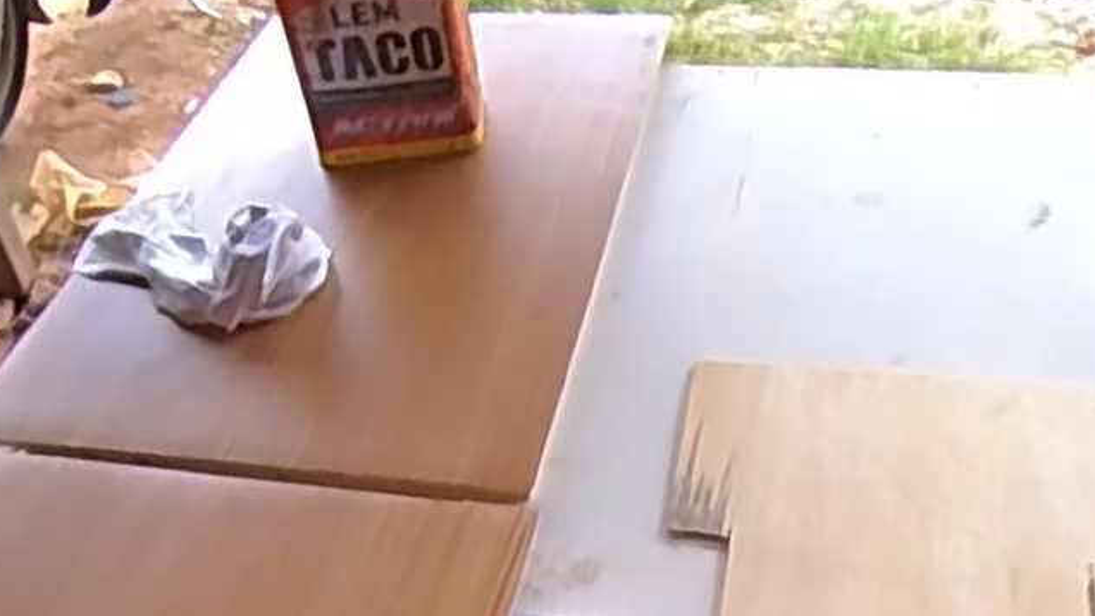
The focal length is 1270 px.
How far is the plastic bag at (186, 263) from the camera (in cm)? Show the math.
Edge pixels: (87, 237), (324, 283)
Actual span ≈ 22.0 cm
Apparent span = √((324 − 87)² + (283 − 237)²) = 241 px
Distance = focal length × actual span / apparent span = 1270 × 22.0 / 241 = 115.9 cm
